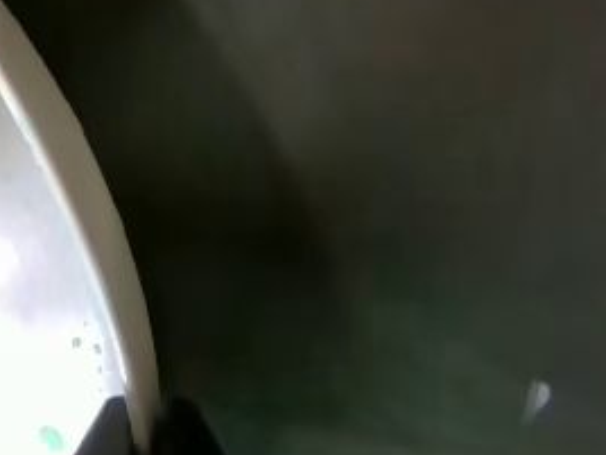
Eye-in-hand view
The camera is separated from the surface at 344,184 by 0.089 m.
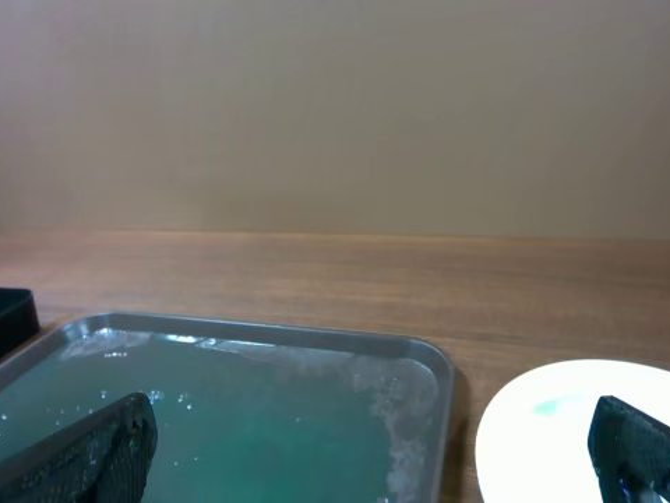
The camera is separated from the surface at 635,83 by 0.472 m.
